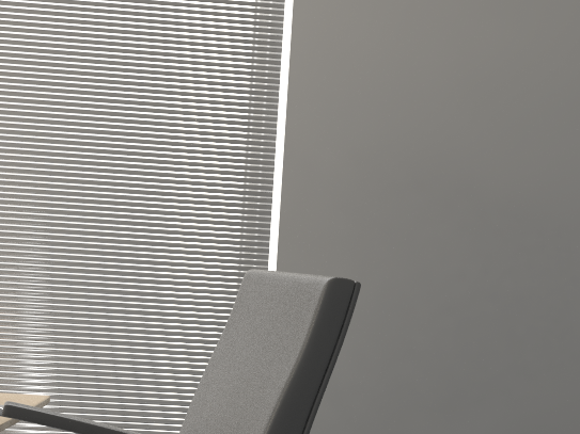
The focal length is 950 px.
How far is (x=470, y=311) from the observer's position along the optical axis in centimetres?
296

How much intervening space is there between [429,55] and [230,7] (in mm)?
649

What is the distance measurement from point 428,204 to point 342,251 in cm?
31

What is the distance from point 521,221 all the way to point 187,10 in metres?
1.25

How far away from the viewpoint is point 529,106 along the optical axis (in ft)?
9.85

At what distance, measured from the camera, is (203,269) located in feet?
9.86

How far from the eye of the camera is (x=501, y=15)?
301 cm

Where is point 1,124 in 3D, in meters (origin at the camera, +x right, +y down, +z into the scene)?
(-0.90, -0.29, 2.99)

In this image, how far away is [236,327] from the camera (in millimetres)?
1645

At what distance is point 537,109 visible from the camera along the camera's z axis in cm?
301

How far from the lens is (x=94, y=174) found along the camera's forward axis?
9.85 feet

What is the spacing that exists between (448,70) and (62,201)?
4.19ft

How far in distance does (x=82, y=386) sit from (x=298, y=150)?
100 centimetres

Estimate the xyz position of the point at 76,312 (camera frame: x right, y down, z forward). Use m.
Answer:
(-0.67, 0.30, 2.98)

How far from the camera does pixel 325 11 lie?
9.80ft

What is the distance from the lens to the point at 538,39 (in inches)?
119

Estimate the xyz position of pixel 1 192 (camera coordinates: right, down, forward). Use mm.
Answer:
(-900, -75, 2987)

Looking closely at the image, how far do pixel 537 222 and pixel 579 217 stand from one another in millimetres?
136
